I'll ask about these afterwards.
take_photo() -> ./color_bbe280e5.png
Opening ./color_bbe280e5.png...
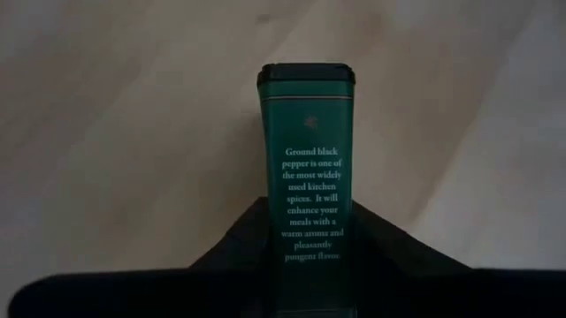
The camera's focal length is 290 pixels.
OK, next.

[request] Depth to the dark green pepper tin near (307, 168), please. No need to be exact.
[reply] about 85 millimetres
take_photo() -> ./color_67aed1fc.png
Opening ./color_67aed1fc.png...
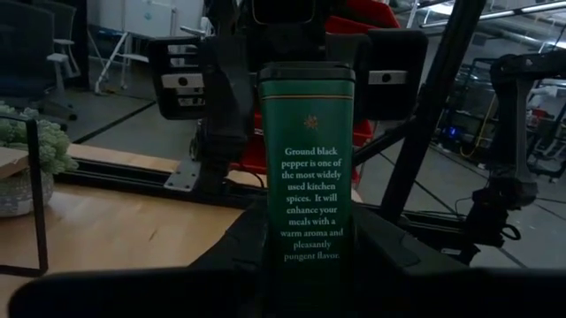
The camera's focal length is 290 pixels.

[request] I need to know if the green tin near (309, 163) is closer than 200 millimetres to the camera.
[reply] yes
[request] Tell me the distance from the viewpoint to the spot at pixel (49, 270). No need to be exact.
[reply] about 328 millimetres
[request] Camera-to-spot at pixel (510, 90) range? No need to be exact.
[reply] about 562 millimetres
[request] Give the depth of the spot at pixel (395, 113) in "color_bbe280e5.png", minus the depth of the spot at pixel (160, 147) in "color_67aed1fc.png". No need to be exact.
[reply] -2650 millimetres
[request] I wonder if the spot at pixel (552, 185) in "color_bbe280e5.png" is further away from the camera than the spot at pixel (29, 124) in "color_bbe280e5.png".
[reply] yes
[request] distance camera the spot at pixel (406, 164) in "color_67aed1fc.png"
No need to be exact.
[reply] about 544 millimetres
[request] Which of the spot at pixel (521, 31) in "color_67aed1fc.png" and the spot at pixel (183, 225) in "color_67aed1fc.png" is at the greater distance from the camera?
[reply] the spot at pixel (521, 31) in "color_67aed1fc.png"
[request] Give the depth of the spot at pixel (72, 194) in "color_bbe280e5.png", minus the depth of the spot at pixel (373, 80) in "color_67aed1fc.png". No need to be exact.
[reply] -71 millimetres
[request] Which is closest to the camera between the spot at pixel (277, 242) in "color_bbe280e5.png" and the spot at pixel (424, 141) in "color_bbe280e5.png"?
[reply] the spot at pixel (277, 242) in "color_bbe280e5.png"
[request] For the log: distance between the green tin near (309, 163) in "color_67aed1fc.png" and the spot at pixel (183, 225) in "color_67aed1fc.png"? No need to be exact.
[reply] about 424 millimetres
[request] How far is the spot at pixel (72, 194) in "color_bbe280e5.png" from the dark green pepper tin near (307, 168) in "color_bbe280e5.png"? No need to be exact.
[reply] about 112 millimetres
